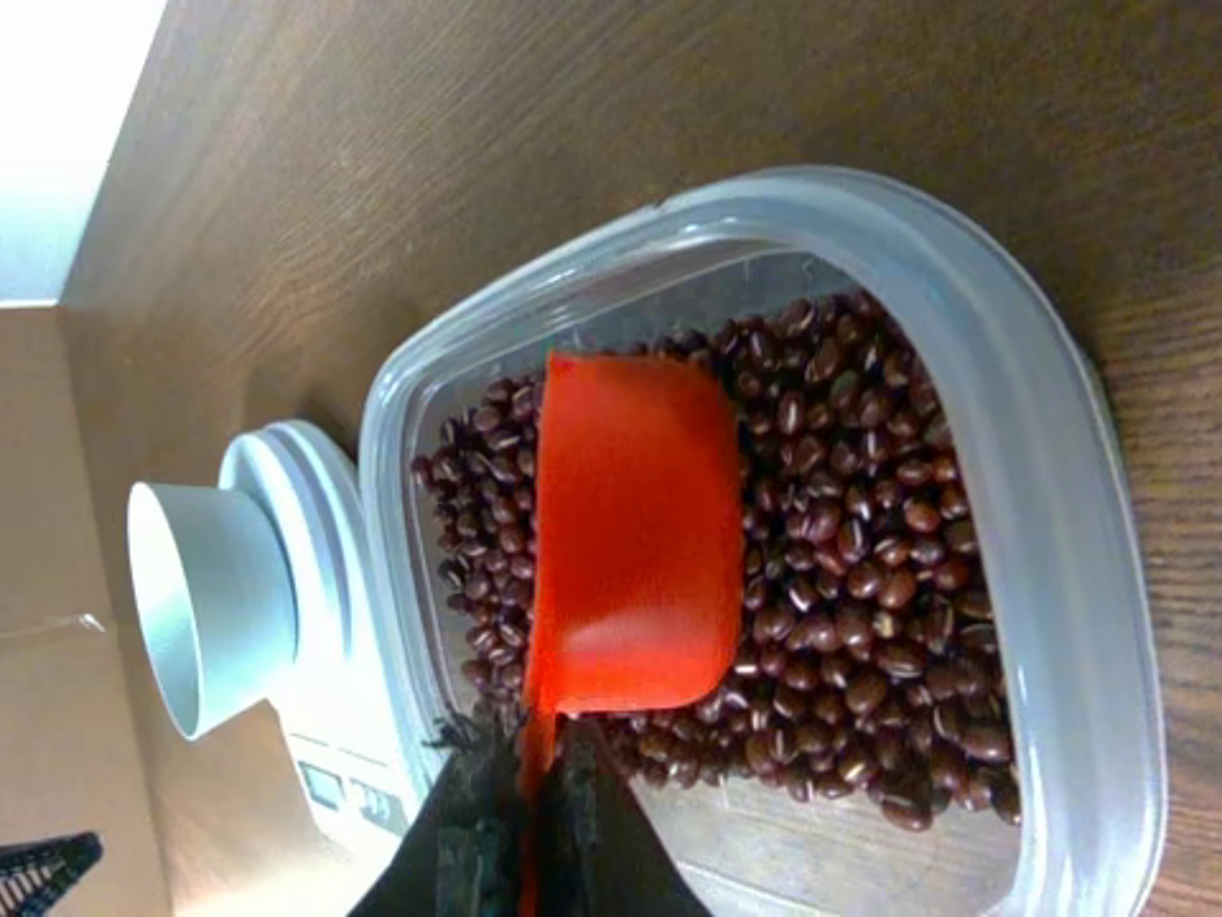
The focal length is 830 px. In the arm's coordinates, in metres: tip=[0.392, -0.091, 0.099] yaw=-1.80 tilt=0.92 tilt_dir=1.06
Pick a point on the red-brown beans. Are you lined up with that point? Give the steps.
Red-brown beans: pixel (859, 587)
Spot straight below the gripper: (902, 602)
Gap right in the picture ~ -0.006 m
Gap up in the picture ~ 0.002 m
Picture right, in the arm's axes = (cos(yaw), sin(yaw)) = (cos(-1.80), sin(-1.80)) = (-0.227, -0.974)
Picture up, in the arm's axes = (-sin(yaw), cos(yaw)) = (0.974, -0.227)
Move = gap right * picture right + gap up * picture up = -0.006 * (-0.227, -0.974) + 0.002 * (0.974, -0.227) = (0.003, 0.005) m
Target = tip + move = (0.392, -0.091) + (0.003, 0.005) = (0.395, -0.086) m
Length of the move = sqrt(0.003**2 + 0.005**2) = 0.006 m
Lined up (within 0.02 m)? 0.006 < 0.02, so yes
